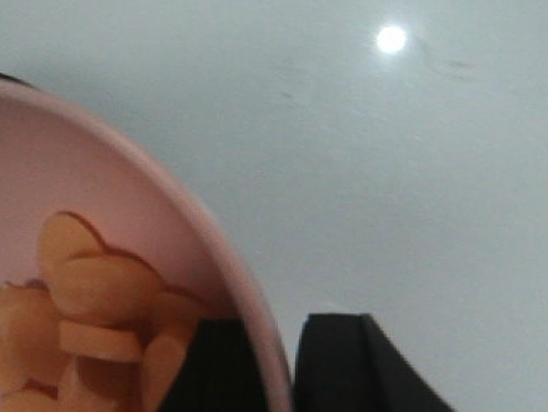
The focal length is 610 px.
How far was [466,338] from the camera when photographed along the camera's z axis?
0.284 metres

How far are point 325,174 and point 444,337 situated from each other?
0.098 m

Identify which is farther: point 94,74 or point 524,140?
point 94,74

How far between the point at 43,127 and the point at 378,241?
20.6 cm

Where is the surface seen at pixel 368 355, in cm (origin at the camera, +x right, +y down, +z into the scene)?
(1.6, 2.5, 10.3)

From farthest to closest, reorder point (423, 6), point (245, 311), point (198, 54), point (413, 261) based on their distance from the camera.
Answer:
point (198, 54)
point (423, 6)
point (413, 261)
point (245, 311)

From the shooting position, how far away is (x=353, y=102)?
0.326m

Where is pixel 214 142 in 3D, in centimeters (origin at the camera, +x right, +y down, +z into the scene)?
(-3.3, -3.5, 33.8)

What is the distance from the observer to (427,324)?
0.290m

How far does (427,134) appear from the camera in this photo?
12.31 inches

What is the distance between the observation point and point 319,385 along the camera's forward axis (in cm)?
9.8

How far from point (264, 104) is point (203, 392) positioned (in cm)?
25.5

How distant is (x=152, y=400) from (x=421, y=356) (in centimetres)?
17.2

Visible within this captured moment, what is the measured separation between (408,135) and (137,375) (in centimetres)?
20.7

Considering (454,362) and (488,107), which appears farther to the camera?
(488,107)

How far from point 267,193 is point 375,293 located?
3.00 inches

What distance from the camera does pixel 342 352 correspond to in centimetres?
10.5

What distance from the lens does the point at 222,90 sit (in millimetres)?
345

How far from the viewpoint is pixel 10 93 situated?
0.120m

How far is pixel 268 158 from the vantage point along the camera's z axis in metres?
0.329

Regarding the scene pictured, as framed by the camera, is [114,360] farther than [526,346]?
No

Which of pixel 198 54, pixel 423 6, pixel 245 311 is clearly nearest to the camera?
pixel 245 311

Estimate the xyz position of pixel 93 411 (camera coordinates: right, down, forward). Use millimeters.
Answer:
(-44, 49, 150)
